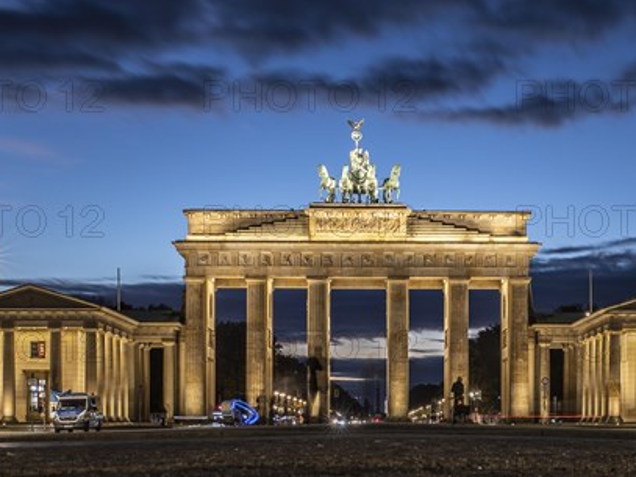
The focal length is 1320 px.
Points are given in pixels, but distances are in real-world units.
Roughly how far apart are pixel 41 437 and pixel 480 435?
652 inches

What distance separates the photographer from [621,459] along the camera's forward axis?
2762cm

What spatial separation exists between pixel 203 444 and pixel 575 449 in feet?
34.7

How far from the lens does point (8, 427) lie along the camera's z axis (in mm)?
76609

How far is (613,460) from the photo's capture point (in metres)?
26.6

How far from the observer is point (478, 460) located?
2587 centimetres

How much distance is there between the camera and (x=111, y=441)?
4344 centimetres

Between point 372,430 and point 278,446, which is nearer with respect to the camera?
point 278,446

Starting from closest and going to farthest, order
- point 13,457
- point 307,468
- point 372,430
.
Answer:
point 307,468, point 13,457, point 372,430

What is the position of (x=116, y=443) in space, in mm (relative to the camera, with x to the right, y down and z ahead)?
(-6321, 6423, 41368)

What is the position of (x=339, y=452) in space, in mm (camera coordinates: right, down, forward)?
(495, 4855, 29755)

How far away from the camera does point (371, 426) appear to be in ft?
221

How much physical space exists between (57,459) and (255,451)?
5.21 meters

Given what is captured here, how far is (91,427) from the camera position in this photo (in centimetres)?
7164

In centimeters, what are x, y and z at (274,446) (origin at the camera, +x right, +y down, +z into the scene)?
(-117, 556, 3514)

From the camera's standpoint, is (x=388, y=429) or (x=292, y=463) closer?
(x=292, y=463)

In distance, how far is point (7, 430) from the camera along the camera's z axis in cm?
6669

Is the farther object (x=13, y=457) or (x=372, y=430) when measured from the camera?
(x=372, y=430)

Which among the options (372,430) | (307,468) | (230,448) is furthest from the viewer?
(372,430)

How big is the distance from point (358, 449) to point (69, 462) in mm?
8295

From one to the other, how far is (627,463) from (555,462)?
139cm

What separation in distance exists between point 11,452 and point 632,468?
15863 mm

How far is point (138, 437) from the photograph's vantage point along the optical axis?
158 feet
